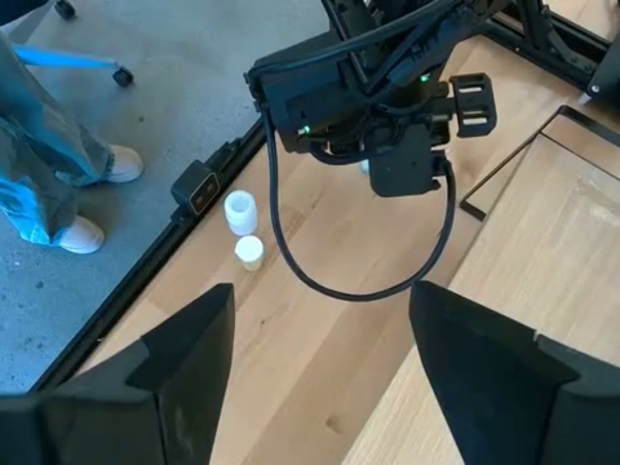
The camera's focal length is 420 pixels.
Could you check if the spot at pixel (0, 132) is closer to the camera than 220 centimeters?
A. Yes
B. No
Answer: A
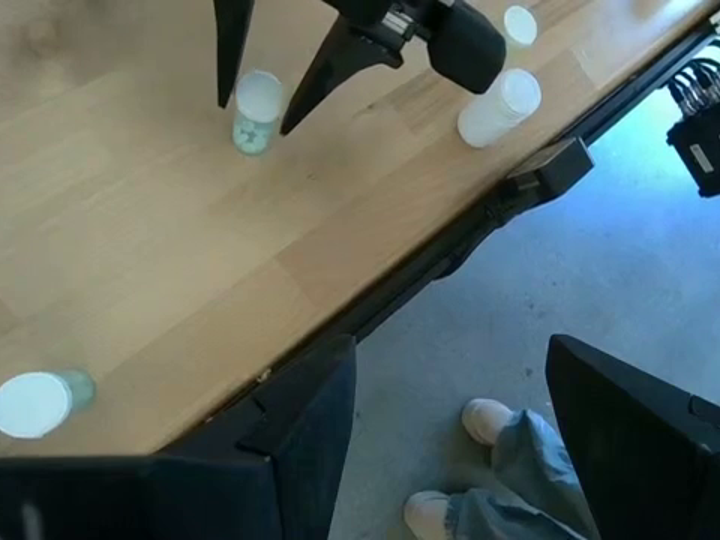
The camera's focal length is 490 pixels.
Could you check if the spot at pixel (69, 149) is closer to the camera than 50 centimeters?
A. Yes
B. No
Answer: A
